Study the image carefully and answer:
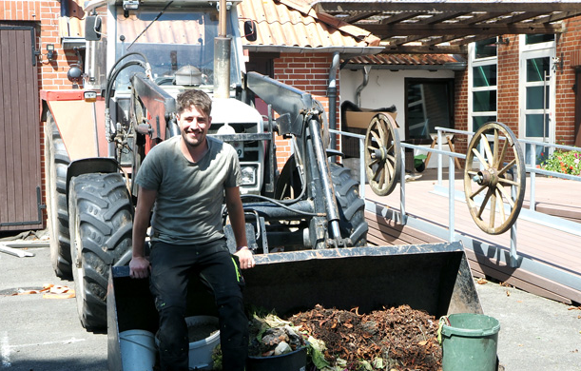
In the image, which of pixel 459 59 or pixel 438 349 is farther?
pixel 459 59

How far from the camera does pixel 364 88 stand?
52.8 feet

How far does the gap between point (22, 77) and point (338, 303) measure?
6.92 metres

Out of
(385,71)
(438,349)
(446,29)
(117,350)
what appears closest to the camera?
(117,350)

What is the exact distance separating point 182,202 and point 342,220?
1970 mm

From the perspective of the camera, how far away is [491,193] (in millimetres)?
6717

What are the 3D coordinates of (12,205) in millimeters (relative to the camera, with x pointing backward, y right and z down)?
(-10603, -3565, 251)

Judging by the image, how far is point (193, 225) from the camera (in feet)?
14.3

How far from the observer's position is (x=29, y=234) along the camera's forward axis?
10672 millimetres

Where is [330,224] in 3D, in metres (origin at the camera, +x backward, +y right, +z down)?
(-5.39, 0.26, 0.26)

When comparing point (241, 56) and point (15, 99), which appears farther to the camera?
point (15, 99)

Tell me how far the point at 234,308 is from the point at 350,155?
36.1 feet

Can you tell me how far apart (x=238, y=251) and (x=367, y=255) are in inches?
32.0

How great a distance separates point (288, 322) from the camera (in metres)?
4.81

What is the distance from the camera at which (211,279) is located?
437cm

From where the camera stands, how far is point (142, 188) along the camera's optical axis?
14.1 ft

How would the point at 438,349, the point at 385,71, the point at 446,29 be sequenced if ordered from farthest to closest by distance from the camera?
the point at 385,71 → the point at 446,29 → the point at 438,349

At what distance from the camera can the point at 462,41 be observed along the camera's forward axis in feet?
49.8

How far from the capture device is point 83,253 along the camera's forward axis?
17.6 feet

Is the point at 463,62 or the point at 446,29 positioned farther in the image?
the point at 463,62

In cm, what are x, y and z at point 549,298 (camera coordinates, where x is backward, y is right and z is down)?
(-669, 210, 92)

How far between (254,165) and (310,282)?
52.7 inches

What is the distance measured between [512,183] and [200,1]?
115 inches
